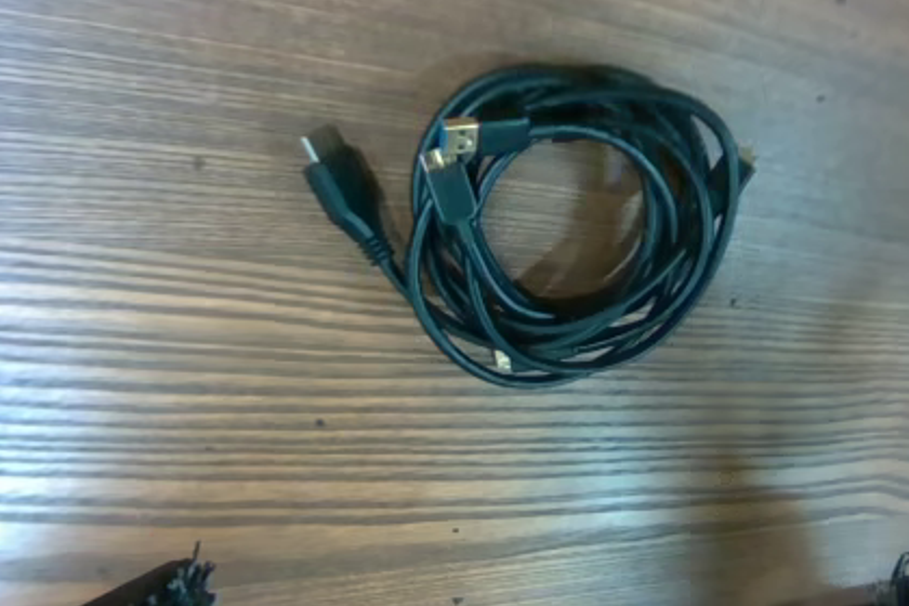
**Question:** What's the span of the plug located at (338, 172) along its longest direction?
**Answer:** 5.1 centimetres

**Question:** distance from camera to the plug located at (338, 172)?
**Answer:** 24.5 centimetres

